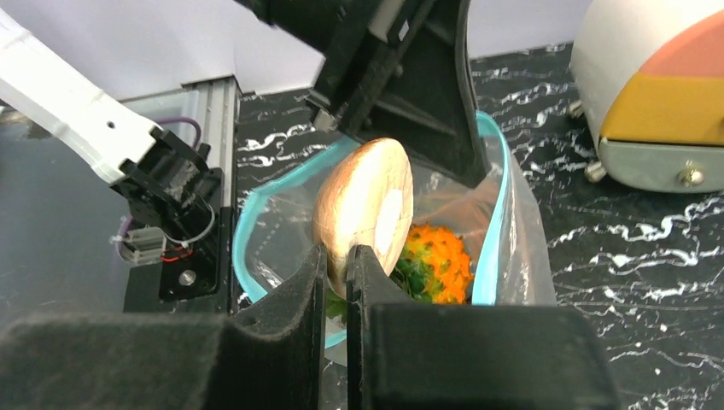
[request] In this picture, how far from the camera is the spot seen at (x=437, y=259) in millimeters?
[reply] 325 millimeters.
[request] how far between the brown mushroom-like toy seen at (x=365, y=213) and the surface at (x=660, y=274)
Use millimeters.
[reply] 437 millimeters.
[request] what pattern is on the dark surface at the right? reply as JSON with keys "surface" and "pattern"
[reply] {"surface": "dark tabletop", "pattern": "white marble-like veins"}
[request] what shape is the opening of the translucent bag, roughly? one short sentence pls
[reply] The bag's opening is roughly round.
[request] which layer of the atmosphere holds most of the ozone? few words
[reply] the stratosphere
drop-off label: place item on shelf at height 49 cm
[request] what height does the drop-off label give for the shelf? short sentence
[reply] The label gives a shelf height of 49 cm.
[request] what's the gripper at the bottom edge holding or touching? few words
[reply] a rounded tan object
